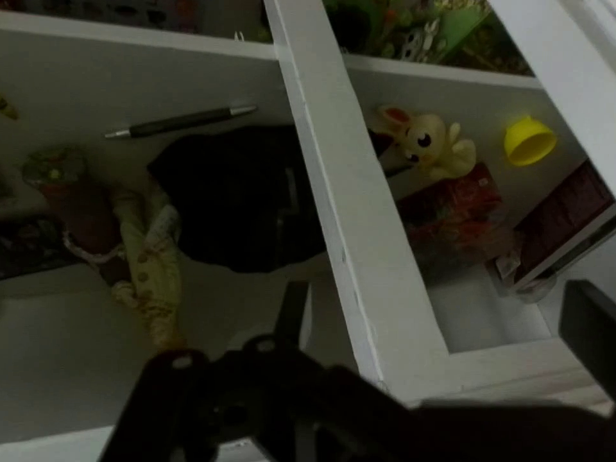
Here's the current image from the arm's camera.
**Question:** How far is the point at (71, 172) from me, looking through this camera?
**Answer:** Roughly 428 millimetres.

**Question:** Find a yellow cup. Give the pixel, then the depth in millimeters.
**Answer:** (527, 140), 528 millimetres

